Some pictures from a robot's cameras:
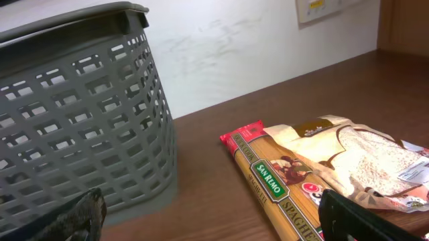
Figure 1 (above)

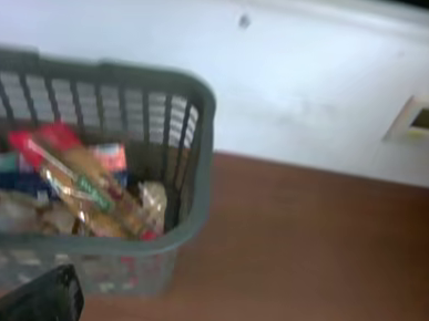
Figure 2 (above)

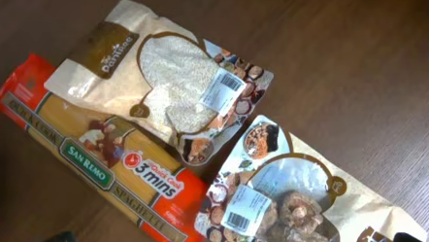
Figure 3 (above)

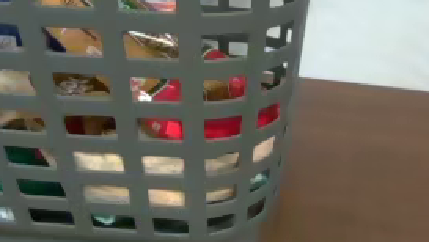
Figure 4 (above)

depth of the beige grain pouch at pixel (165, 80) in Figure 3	381 millimeters.
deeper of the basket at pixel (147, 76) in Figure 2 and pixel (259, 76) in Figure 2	Pixel (259, 76) in Figure 2.
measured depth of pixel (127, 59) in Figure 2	687 millimeters.
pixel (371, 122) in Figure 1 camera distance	371 millimeters.
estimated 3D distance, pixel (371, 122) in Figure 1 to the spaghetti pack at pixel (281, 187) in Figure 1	228 millimeters.
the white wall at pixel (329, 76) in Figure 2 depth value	643 millimeters.
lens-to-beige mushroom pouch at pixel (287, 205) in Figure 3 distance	335 millimeters.
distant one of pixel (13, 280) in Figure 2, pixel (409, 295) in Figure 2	Pixel (409, 295) in Figure 2.
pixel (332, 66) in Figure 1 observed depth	627 millimeters.
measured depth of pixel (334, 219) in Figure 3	324 millimeters.
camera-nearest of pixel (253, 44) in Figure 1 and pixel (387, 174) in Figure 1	Pixel (387, 174) in Figure 1.
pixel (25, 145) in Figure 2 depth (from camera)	577 millimeters.
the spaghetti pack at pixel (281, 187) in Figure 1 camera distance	266 millimeters.
